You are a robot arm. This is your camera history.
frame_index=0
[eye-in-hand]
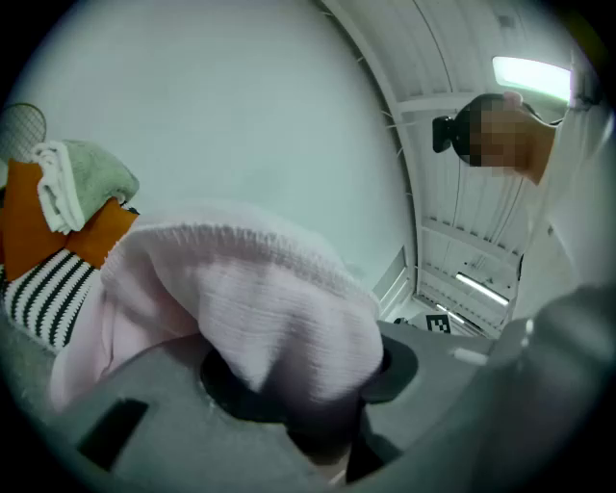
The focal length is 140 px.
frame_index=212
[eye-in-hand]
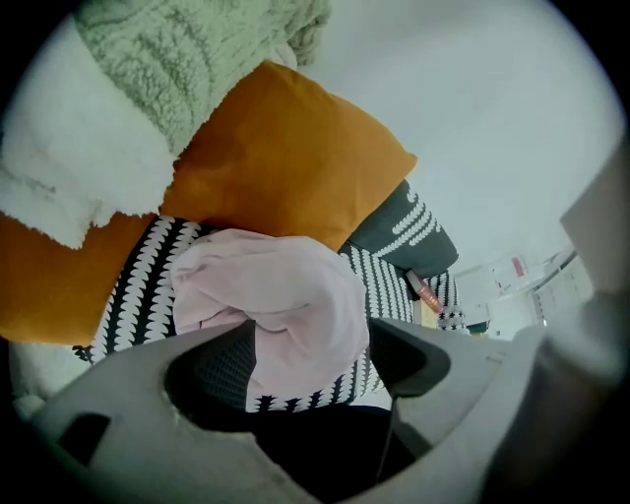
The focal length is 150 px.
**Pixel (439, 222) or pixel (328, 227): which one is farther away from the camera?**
Of pixel (439, 222) and pixel (328, 227), the one farther from the camera is pixel (439, 222).

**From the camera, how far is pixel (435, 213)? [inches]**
The depth of pixel (435, 213) is 21.5 inches.

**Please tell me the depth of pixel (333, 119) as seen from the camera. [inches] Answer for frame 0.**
Pixel (333, 119) sits 36.7 inches from the camera.

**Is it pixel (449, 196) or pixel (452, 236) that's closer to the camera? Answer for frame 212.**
Looking at pixel (449, 196) and pixel (452, 236), what sits nearer the lens is pixel (449, 196).

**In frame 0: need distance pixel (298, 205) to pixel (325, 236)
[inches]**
As the crow flies, pixel (298, 205) to pixel (325, 236) is 15.9 inches.

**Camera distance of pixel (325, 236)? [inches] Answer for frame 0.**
Pixel (325, 236) sits 51.8 inches from the camera.

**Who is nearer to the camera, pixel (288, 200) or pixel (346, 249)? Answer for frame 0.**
Pixel (288, 200) and pixel (346, 249) differ in depth, and the closer of them is pixel (288, 200).

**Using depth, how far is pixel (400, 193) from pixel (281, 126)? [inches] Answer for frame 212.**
Pixel (400, 193) and pixel (281, 126) sit about 16.6 inches from each other.

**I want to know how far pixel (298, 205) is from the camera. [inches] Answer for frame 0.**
The camera sees pixel (298, 205) at a depth of 42.0 inches.

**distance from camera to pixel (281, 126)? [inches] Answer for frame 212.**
Along the camera's viewing axis, pixel (281, 126) is 6.4 inches out.

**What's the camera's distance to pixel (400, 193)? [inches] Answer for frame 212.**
Relative to the camera, pixel (400, 193) sits at a depth of 17.1 inches.

